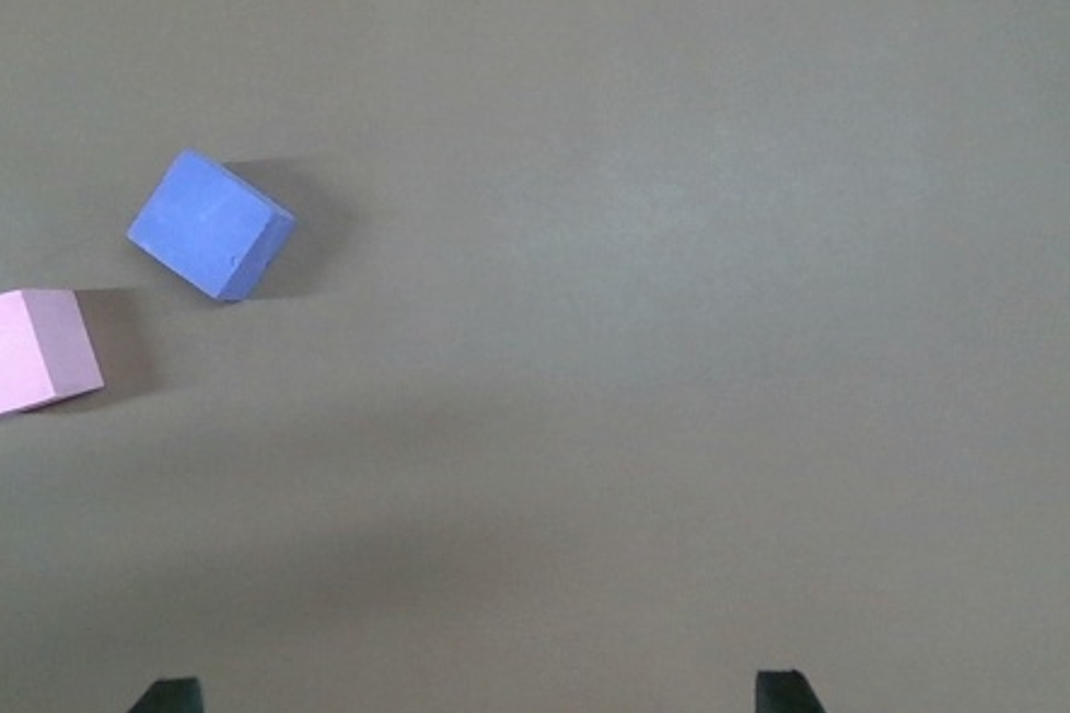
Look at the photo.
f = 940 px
Moving the light blue block at pixel (216,230) over to the pink block at pixel (13,351) requires a horizontal shift in the frame to the left.
In this shot, the vertical image direction of the pink block at pixel (13,351) with respect to the light blue block at pixel (216,230) is down.
